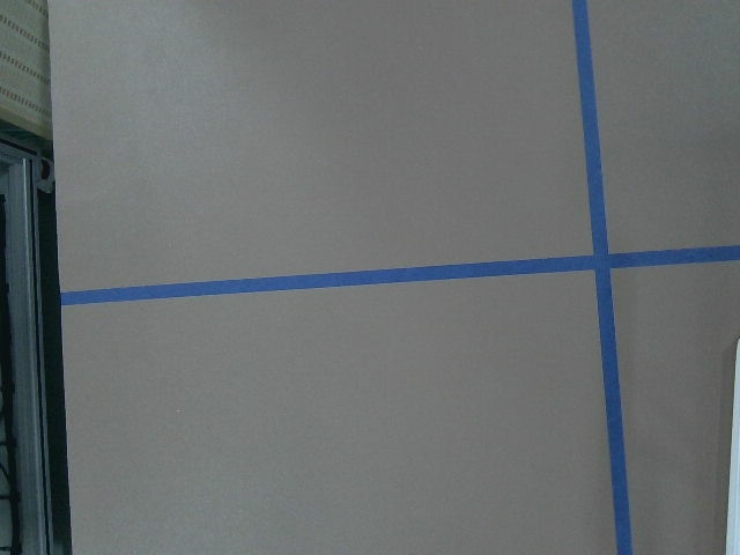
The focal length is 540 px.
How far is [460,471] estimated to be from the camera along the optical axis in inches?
14.69

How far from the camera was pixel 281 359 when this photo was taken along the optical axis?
1.278 feet

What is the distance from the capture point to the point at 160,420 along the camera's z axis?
1.304 ft

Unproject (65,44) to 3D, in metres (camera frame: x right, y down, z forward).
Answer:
(-0.237, -0.184, 0.416)

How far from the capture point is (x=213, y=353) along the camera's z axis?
1.296 ft

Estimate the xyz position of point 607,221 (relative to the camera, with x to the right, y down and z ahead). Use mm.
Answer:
(162, -40, 368)

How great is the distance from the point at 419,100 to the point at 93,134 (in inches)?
9.80

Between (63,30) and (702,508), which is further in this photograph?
(63,30)

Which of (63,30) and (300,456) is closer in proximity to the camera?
(300,456)

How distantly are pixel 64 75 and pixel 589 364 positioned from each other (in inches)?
17.53

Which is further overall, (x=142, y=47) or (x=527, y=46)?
(x=142, y=47)

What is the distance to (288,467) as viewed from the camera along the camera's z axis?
1.267ft

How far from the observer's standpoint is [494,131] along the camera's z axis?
378mm

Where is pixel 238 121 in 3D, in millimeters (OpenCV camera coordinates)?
(-98, -118, 399)

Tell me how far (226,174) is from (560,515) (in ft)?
1.105

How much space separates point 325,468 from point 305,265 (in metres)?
0.146

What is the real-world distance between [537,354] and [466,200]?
117 mm

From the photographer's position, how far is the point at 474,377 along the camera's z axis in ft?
1.228

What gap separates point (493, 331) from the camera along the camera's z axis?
374 millimetres

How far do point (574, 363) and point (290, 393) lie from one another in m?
0.199

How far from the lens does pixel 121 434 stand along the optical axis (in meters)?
0.400
